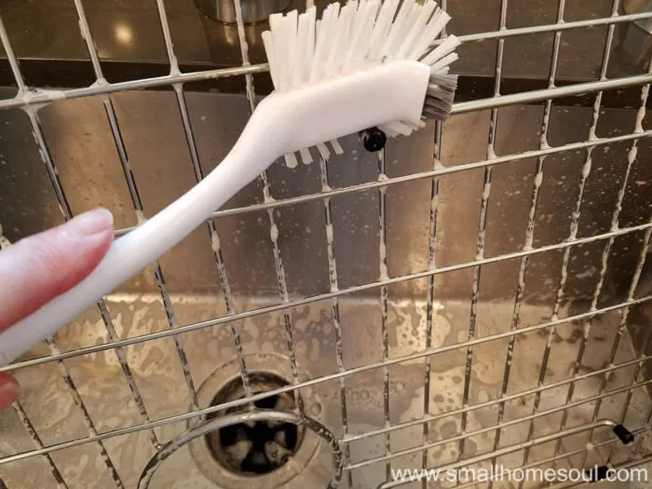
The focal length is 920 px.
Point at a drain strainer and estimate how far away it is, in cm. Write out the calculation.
Position in the image: (257, 434)
Opposite edges: (247, 473), (265, 373)
Size in the image = √((265 - 247)² + (473 - 373)²) = 102 px
True size ≈ 8.0 cm
Depth = focal length × true size / size in the image = 920 × 8.0 / 102 = 72.2 cm
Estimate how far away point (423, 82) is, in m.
0.442
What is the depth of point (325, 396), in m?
0.748
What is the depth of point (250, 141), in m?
0.432
